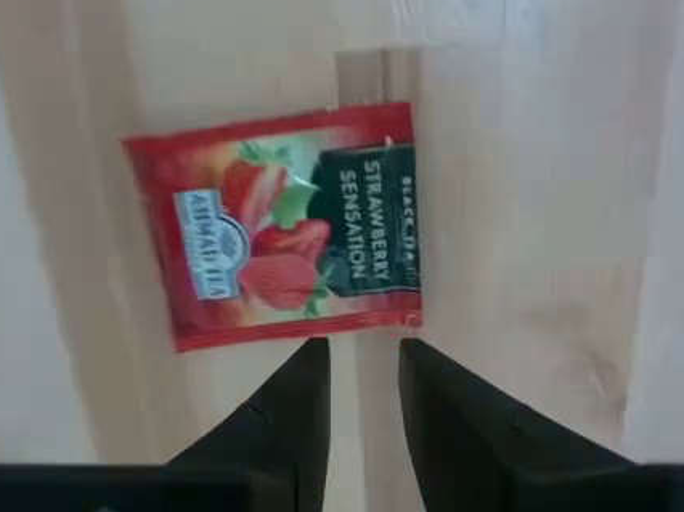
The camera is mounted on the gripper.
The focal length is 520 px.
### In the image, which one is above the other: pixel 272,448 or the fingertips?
the fingertips

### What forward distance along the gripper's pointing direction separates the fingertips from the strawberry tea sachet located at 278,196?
approx. 48 mm

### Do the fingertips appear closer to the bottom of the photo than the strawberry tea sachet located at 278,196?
yes

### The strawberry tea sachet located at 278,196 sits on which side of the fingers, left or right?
left

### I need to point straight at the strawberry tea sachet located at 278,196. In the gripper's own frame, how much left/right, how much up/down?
left: 21 mm / up: 23 mm

